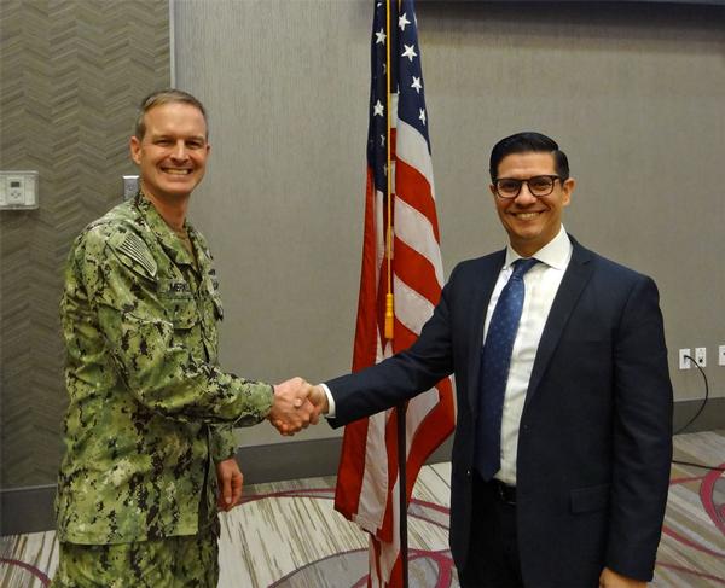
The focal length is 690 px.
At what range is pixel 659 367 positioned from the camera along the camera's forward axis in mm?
1376

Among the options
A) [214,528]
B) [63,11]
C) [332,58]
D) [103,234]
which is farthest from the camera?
[332,58]

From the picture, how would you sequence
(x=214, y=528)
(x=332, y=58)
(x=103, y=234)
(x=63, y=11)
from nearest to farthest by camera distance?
1. (x=103, y=234)
2. (x=214, y=528)
3. (x=63, y=11)
4. (x=332, y=58)

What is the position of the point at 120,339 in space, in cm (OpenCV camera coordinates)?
(-47, 9, 134)

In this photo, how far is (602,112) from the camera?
373 centimetres

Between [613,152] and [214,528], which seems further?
[613,152]

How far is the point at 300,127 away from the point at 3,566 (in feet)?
7.37

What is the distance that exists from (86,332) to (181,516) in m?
0.44

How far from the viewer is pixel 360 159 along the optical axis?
340 cm

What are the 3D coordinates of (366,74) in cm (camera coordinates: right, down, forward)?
(2, -106, 334)

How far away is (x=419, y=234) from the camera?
2.22 m

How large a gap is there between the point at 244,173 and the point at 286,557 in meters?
1.72

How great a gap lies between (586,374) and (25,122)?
244 cm

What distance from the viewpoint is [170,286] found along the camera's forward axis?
4.70 ft

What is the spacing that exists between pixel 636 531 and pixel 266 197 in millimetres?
2382

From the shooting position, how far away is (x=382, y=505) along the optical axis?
2219 millimetres

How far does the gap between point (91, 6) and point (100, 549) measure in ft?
7.42

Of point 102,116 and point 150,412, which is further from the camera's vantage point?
point 102,116

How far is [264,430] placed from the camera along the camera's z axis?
3.44m

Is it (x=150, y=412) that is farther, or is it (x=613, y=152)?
(x=613, y=152)

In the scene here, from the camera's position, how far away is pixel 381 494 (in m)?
2.23

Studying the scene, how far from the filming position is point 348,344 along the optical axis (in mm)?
3506

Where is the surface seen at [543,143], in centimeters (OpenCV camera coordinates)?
(38, -32, 146)
